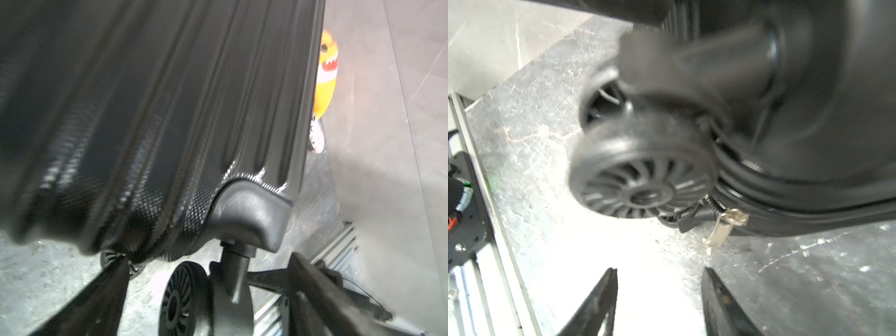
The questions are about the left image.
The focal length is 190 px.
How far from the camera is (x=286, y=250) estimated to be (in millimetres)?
450

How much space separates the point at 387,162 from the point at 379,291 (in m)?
0.417

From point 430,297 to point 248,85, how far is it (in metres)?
0.856

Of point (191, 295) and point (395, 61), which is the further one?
point (395, 61)

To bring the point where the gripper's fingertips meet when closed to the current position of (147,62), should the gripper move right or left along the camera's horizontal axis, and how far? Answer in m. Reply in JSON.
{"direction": "left", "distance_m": 0.026}

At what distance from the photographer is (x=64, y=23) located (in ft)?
0.213

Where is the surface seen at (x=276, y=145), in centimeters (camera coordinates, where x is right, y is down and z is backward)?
(2.9, -1.2, -10.8)

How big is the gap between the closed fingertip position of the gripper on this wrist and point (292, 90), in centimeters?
11.0

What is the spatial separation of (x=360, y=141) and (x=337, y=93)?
0.513 feet

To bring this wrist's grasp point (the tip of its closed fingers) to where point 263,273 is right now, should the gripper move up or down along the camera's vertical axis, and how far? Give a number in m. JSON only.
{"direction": "down", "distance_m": 0.042}

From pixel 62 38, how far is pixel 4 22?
0.015 metres

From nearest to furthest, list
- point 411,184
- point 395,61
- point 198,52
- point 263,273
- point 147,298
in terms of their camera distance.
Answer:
point 198,52
point 263,273
point 147,298
point 395,61
point 411,184

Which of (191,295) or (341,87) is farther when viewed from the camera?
(341,87)

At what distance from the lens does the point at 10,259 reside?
17.8 cm

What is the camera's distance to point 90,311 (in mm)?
64

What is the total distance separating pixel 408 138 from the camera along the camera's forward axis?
541 millimetres

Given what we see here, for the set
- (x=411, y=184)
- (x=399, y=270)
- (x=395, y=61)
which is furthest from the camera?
(x=399, y=270)

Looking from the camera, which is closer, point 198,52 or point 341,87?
point 198,52

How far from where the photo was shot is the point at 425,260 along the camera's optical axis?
1.929ft

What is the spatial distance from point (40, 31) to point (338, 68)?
0.722m

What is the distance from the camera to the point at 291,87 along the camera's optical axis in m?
0.121

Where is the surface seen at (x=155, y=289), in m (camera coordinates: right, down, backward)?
(-0.100, 0.162, -0.263)

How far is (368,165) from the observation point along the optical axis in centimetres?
61.4

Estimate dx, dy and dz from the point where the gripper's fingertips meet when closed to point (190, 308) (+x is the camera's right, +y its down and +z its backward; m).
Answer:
(-0.011, 0.027, -0.011)

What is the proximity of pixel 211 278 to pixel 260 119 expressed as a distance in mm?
95

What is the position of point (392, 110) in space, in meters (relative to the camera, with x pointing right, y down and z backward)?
(0.453, -0.147, -0.550)

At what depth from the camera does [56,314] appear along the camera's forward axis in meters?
0.058
